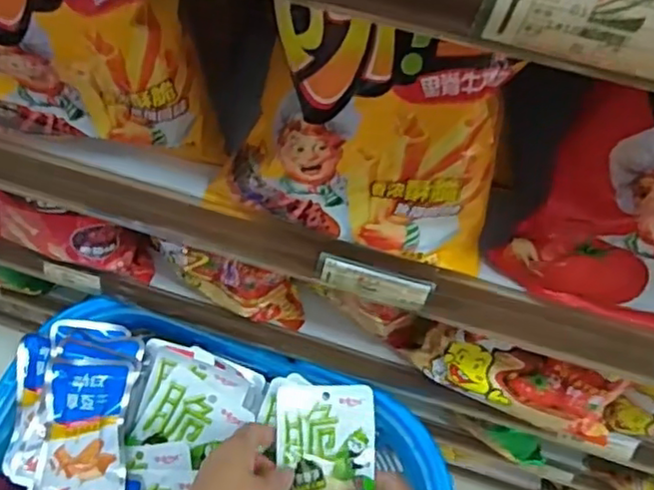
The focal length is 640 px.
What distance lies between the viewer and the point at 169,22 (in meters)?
0.277

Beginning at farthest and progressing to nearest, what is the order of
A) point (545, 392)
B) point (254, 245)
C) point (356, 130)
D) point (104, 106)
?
point (545, 392) > point (254, 245) > point (104, 106) > point (356, 130)

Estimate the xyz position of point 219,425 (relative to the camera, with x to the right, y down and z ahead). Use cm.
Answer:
(-9.4, 15.5, 56.2)

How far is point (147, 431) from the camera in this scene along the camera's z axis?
556 millimetres

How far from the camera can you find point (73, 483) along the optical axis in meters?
0.521

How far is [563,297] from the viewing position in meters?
0.349

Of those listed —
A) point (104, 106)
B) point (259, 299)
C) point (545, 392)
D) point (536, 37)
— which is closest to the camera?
point (536, 37)

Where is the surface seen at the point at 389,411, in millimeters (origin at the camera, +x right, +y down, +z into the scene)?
(55, 150, 606)

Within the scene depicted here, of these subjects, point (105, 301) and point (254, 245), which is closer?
point (254, 245)

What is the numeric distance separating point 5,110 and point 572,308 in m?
0.313

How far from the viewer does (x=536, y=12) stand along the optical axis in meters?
0.151

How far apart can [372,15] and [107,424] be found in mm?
468

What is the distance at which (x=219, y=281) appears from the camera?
51.6 cm

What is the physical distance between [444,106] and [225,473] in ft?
1.101

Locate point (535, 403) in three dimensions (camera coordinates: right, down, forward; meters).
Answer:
(0.144, 0.109, 0.478)

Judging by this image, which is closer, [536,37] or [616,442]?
[536,37]

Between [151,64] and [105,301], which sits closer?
[151,64]

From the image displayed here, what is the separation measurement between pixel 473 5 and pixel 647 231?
0.183 meters

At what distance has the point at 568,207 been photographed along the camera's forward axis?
31.6 centimetres

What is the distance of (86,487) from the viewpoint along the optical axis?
0.522 m

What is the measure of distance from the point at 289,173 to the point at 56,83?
0.123 metres

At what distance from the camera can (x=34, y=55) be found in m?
0.271

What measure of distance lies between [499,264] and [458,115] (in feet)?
0.401
